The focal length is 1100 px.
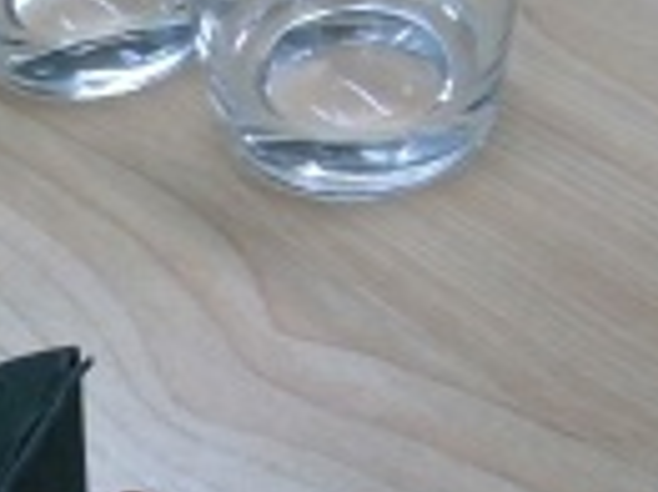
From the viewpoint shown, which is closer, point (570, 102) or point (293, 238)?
point (293, 238)

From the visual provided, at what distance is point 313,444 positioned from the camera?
19.2cm

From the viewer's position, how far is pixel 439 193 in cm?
23.2

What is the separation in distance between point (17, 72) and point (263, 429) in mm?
115

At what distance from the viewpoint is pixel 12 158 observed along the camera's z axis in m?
0.246

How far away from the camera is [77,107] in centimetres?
25.7

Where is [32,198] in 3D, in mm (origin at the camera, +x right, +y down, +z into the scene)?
(-65, -10, 238)

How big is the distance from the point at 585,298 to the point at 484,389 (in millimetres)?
29

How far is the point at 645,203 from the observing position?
22.8cm

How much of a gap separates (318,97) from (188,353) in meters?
0.055

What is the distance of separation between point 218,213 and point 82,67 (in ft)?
0.176

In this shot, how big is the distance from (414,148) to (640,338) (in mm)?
59

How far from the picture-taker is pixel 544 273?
21.6 cm

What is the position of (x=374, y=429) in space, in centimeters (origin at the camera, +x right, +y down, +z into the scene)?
(0.8, 3.3, 19.3)

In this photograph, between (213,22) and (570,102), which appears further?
(570,102)

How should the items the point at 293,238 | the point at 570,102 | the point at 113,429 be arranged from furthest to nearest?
the point at 570,102 → the point at 293,238 → the point at 113,429

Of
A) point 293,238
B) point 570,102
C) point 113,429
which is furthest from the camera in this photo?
point 570,102

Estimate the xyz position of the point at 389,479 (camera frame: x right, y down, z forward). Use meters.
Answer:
(0.010, 0.041, 0.186)

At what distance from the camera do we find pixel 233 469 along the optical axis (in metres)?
0.189

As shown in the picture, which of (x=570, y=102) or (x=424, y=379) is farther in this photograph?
(x=570, y=102)

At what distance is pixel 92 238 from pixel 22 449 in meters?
0.149

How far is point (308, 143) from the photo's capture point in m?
0.225

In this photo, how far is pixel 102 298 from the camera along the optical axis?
0.712 ft
